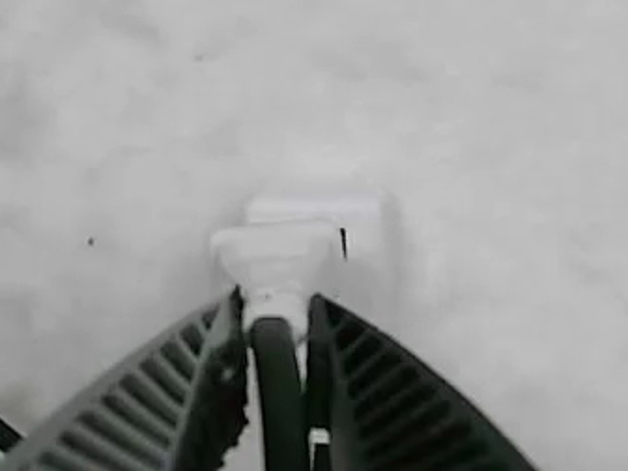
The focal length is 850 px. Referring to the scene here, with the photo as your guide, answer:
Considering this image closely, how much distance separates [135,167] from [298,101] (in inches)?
1.59

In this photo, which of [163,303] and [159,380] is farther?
[163,303]

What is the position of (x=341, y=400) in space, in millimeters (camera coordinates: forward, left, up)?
(114, -4, -22)

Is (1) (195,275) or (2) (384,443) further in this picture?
(1) (195,275)

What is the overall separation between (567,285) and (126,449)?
115mm

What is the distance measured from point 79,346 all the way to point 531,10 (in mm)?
128

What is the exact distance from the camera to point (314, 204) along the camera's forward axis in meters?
0.185

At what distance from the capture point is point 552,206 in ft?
0.588

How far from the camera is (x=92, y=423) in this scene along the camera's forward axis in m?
0.104

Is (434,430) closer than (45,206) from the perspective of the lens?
Yes

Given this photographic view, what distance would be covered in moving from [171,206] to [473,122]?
69mm

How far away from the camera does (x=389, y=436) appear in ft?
0.348

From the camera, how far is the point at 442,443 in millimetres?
102

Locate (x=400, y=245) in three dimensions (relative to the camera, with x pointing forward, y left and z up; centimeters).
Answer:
(18.7, -1.9, -0.2)

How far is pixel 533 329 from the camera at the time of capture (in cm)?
19.1

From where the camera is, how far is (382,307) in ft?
0.633

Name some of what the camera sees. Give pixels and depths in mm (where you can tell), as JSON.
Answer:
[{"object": "white worktop", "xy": [612, 0], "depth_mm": 160}, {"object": "white plug", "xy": [296, 240]}]

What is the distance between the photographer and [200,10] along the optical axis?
169 mm
